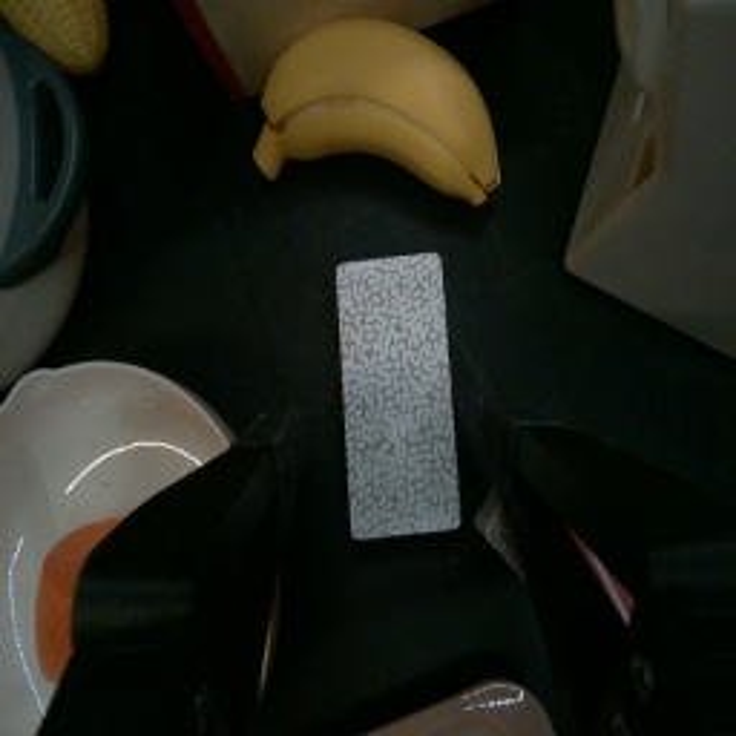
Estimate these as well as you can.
how far away is the banana seen at column 375, row 113 from the camera in this shot
Give it in millimeters.
Answer:
162 millimetres
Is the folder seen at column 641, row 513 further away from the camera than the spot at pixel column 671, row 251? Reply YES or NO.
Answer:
no folder in view
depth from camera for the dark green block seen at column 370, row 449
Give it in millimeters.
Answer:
not in frame
Say the depth of the rice block seen at column 398, row 395. Give it in millimeters.
Answer:
163 millimetres
